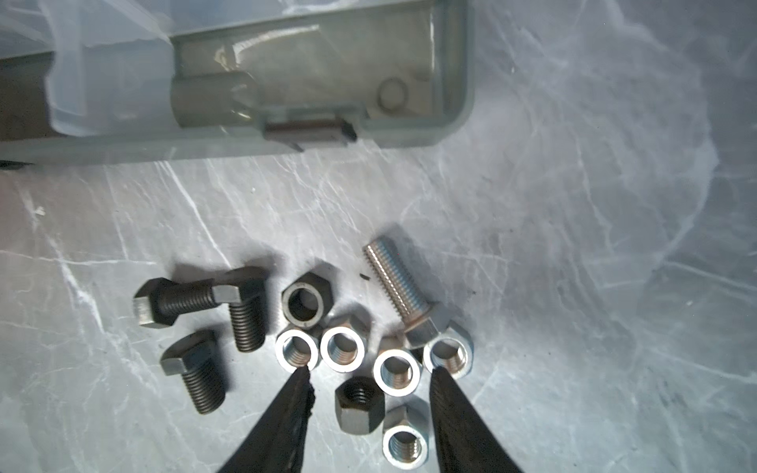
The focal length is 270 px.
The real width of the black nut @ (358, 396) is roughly 24 mm.
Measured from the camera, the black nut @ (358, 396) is 137 mm away.
